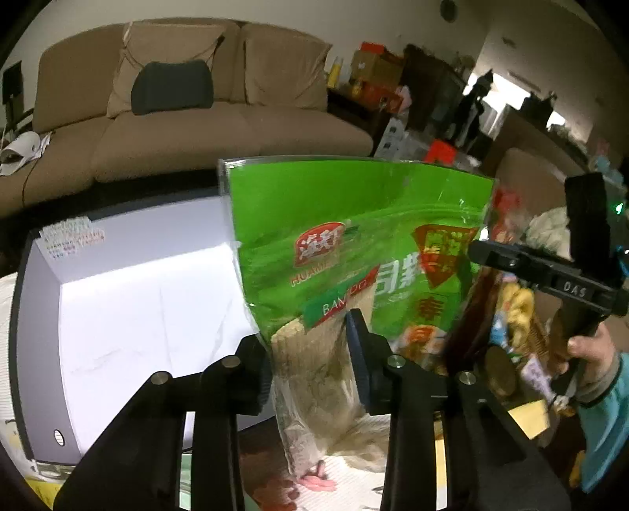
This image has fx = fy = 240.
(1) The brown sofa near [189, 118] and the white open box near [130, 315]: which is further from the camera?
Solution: I'd go with the brown sofa.
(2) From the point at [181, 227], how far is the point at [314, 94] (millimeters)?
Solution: About 1279 millimeters.
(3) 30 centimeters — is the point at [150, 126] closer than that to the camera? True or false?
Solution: false
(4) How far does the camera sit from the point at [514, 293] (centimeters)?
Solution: About 34.0 centimeters from the camera.
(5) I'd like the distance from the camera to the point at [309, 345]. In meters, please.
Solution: 0.105 meters or so.
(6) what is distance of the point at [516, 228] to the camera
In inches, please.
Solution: The depth is 14.4 inches.
